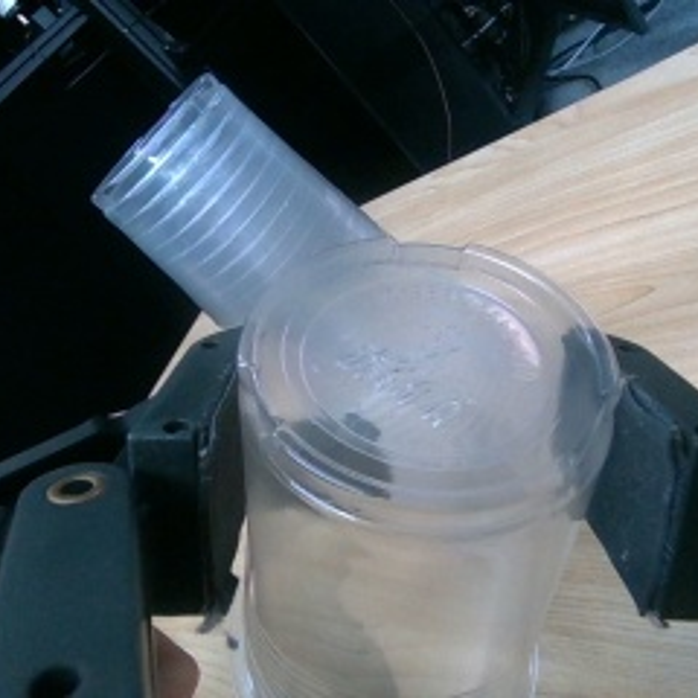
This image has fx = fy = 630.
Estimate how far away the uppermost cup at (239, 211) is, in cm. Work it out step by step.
Physical span ≈ 4.9 cm
Opposite edges: (176, 279), (293, 154)
Span in the image = √((293 − 176)² + (279 − 154)²) = 171 px
Distance from the camera = focal length × physical span / span in the image = 630 × 4.9 / 171 = 18.1 cm
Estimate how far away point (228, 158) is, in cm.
16.5
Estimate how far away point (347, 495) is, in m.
0.076
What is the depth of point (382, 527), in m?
0.077
